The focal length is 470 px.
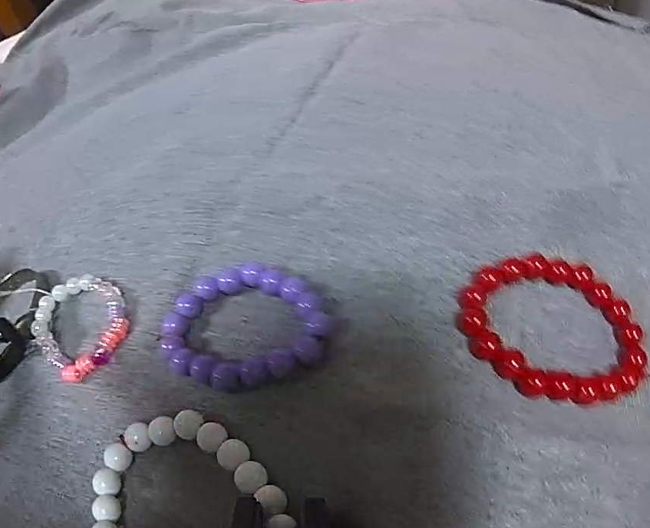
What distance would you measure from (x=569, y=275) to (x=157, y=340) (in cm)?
15.6

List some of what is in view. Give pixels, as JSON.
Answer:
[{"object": "white bead bracelet", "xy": [143, 461]}]

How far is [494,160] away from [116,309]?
7.27 inches

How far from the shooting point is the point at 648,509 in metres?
0.102

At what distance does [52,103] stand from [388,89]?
368mm

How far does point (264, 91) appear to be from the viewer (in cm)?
31.0

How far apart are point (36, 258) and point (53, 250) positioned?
0.013 meters

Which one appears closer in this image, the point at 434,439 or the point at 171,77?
the point at 434,439

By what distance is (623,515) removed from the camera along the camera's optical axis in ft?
0.337

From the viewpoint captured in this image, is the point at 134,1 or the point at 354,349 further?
the point at 134,1

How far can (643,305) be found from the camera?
0.151 m

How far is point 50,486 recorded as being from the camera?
134 mm

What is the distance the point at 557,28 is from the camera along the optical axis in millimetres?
370

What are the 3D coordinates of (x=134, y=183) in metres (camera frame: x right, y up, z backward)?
(-0.107, 0.051, -0.256)

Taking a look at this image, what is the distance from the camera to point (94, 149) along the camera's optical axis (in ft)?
1.026

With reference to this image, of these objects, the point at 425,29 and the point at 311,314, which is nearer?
the point at 311,314

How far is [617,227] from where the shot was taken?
0.582 feet

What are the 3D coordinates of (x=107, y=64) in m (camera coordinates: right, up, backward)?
(-0.220, 0.230, -0.440)
